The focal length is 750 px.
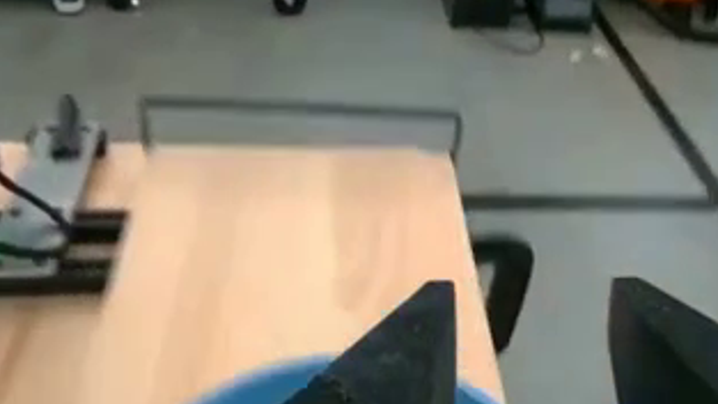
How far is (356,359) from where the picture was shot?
80 millimetres

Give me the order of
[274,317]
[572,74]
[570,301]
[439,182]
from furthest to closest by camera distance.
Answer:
[572,74] → [570,301] → [439,182] → [274,317]

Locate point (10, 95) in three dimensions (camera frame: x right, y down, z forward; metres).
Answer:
(-0.982, -0.306, 2.253)

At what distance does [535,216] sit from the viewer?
1990 millimetres

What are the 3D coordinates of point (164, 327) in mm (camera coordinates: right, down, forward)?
(-93, 61, 381)

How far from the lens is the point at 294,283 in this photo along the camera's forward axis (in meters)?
0.406

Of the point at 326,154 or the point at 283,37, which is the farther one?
the point at 283,37

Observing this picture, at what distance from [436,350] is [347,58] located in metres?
2.541

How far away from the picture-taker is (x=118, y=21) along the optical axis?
263.7 cm

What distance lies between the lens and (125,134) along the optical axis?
7.061ft

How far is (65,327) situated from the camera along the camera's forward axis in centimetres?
56.1

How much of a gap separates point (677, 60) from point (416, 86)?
1.088 meters

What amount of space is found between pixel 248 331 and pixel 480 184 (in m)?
1.759

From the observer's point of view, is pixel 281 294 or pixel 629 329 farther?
pixel 281 294

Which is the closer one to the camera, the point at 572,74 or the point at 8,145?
the point at 8,145

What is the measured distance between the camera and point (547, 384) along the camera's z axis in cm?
157.1

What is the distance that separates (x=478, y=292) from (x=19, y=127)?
78.73 inches

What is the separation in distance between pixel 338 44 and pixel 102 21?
2.605 ft

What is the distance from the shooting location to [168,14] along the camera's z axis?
2706 millimetres

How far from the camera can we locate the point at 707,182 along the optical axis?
7.105 feet

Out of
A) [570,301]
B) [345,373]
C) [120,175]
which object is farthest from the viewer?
[570,301]

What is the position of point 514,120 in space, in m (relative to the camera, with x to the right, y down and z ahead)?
(0.505, -0.262, 2.355)

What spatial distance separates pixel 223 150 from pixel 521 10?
2.592 metres
